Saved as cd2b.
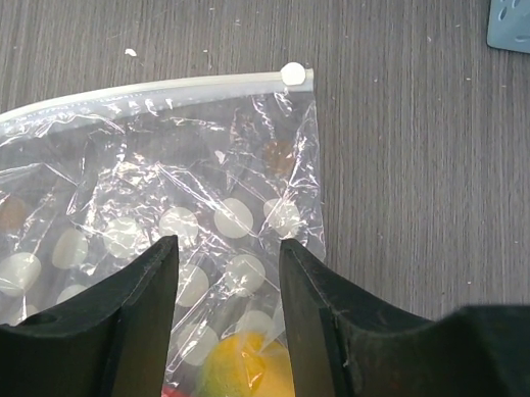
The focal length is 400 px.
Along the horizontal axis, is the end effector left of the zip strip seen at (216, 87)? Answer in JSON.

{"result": false}

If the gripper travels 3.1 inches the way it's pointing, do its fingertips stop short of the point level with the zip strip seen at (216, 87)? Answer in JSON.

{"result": true}

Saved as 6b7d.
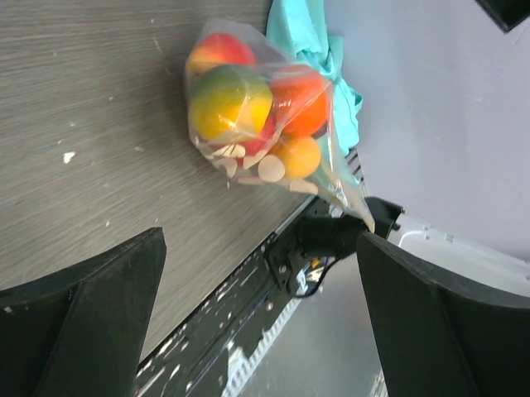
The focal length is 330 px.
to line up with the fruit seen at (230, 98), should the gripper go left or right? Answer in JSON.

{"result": "left"}

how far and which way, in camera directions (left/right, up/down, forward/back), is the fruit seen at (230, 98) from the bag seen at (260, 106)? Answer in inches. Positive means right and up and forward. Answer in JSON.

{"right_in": -0.9, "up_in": 0.1, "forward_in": -0.6}

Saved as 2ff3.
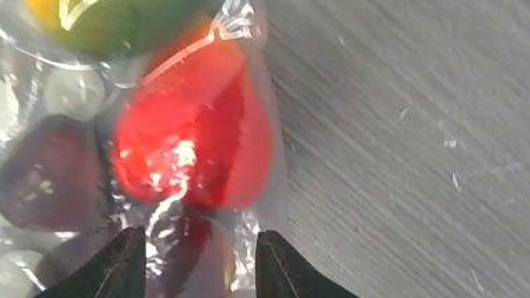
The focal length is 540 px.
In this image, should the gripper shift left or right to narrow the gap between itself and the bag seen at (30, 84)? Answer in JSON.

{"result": "left"}

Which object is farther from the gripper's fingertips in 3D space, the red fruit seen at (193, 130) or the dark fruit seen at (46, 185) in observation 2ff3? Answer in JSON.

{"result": "dark fruit"}

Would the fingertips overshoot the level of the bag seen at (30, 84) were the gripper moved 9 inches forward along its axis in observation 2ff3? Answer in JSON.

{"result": true}

